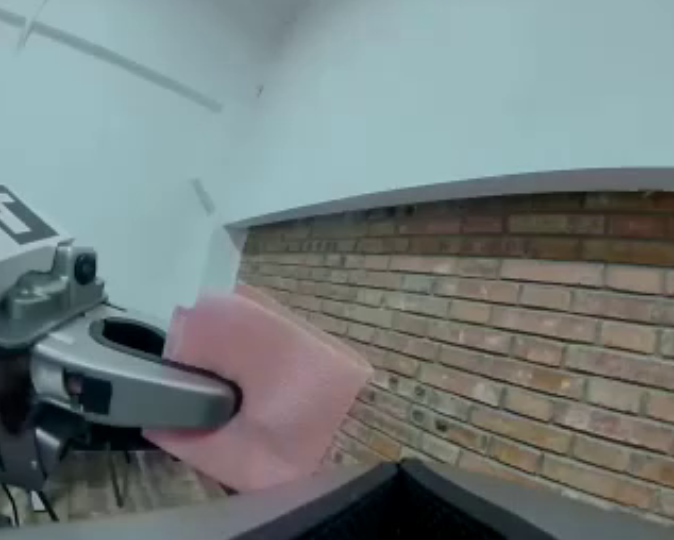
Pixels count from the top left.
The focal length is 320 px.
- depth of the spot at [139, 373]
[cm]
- 13.9cm.
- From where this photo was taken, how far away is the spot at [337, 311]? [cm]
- 114.0cm.
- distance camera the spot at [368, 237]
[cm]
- 111.1cm.
